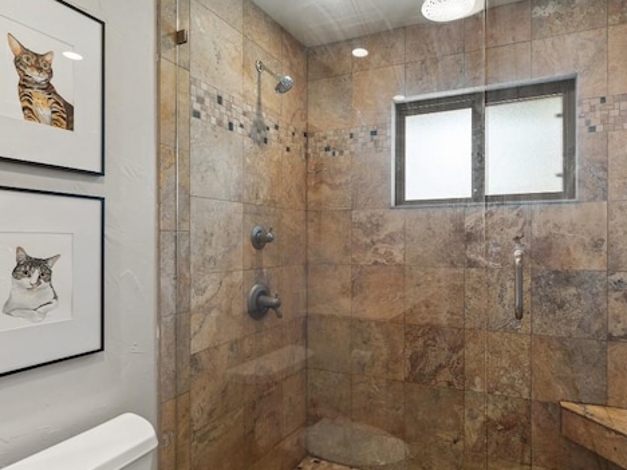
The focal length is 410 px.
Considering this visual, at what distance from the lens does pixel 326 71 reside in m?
1.76

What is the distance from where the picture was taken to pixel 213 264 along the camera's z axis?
5.34 feet

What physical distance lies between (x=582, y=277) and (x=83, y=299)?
70.2 inches

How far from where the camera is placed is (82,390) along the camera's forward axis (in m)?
1.24

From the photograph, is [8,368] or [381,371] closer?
[8,368]

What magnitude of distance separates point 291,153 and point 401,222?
21.9 inches

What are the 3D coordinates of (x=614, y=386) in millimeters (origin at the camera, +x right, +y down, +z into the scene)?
(1221, 615, 1517)

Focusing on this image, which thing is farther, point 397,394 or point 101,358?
point 397,394

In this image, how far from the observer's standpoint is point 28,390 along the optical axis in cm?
112

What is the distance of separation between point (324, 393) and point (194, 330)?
2.12 feet

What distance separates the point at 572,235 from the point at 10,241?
1.87 metres

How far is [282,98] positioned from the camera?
1751 mm

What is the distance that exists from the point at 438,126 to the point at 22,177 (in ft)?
4.47

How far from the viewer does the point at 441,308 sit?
5.46ft

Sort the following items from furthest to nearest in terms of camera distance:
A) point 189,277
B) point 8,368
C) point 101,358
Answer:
point 189,277, point 101,358, point 8,368

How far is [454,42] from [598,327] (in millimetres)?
1301

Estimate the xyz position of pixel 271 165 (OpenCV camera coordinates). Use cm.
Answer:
(-17, -29, 174)

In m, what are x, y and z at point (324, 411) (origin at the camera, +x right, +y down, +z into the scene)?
(0.06, 0.79, 1.81)

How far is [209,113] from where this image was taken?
1629 millimetres

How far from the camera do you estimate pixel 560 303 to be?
1.60 metres

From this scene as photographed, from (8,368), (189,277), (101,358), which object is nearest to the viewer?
(8,368)

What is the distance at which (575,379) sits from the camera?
1575mm
